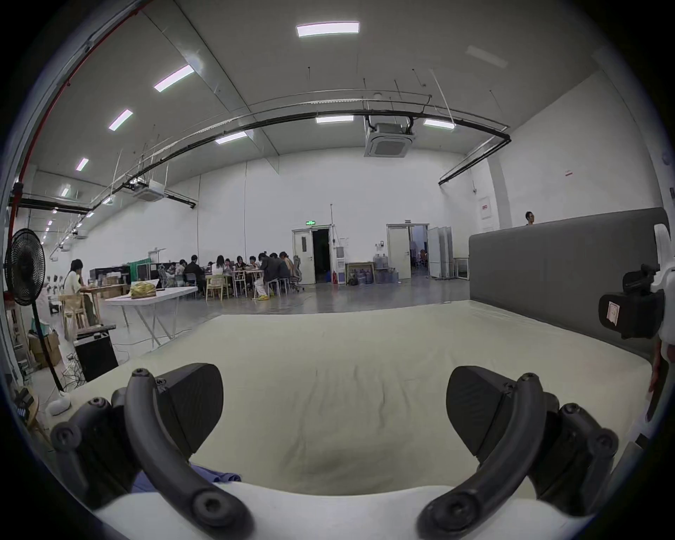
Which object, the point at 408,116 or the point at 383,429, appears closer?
the point at 383,429

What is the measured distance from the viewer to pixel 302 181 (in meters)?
7.25

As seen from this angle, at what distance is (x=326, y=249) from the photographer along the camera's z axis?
771.6 centimetres

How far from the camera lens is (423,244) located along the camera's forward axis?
7.91 m

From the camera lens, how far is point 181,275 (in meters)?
4.78

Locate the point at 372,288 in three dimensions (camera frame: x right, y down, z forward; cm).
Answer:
(102.3, 53.2, 586.0)

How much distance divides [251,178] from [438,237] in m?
7.61

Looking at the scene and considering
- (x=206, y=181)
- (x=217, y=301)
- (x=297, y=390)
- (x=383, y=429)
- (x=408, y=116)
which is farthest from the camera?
(x=206, y=181)

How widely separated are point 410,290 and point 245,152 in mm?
7758

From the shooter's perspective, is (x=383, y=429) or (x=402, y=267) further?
(x=402, y=267)

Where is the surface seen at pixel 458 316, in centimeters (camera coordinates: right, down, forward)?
(70.7, 26.7, 101.0)

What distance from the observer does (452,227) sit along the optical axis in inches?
283.76

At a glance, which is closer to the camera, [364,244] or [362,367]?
[362,367]

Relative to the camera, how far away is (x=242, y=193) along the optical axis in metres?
7.24

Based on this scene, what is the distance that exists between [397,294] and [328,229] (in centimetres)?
374.9

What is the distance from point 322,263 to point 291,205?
2583mm

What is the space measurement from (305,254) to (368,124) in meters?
5.07

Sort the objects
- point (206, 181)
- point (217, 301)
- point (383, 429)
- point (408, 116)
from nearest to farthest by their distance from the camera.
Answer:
point (383, 429), point (408, 116), point (217, 301), point (206, 181)

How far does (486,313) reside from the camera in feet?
3.21

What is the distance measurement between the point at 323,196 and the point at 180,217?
679.4cm

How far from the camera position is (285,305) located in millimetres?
4248

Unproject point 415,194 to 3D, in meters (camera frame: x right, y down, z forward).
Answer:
(3.077, -3.040, 7.209)

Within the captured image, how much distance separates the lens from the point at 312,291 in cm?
596.3
